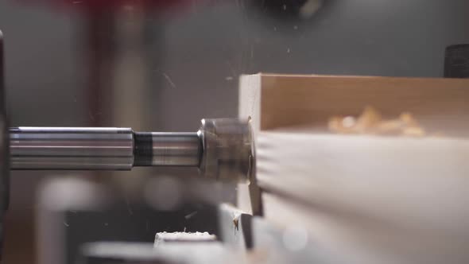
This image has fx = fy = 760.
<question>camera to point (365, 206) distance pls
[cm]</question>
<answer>Roughly 19.2 cm from the viewpoint.</answer>
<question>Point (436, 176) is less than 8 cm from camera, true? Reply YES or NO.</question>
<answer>NO</answer>
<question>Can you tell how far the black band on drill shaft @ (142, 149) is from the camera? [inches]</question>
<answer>Depth: 10.9 in.</answer>
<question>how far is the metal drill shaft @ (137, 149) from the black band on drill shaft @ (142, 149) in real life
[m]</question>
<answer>That's roughly 0.002 m.</answer>
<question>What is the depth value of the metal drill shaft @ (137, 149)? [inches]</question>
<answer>I'd say 10.9 in.</answer>
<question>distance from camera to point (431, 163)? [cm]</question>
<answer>Point (431, 163) sits about 19.8 cm away.</answer>
